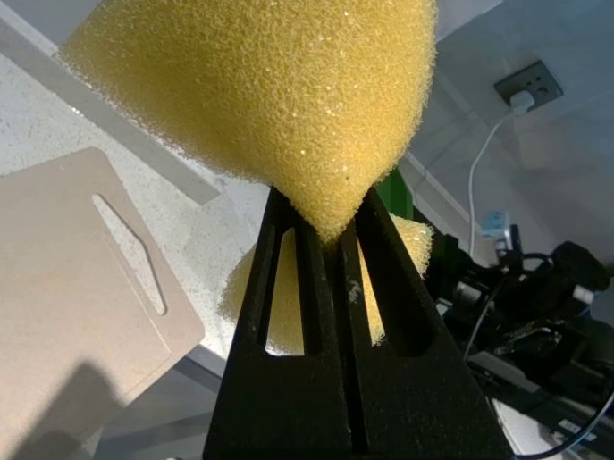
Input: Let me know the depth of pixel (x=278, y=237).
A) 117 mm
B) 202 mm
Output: A
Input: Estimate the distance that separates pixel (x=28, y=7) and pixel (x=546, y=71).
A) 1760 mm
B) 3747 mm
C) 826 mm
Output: C
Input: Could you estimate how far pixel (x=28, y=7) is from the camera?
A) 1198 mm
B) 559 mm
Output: B
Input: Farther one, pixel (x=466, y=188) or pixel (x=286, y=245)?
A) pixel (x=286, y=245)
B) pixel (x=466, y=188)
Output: B
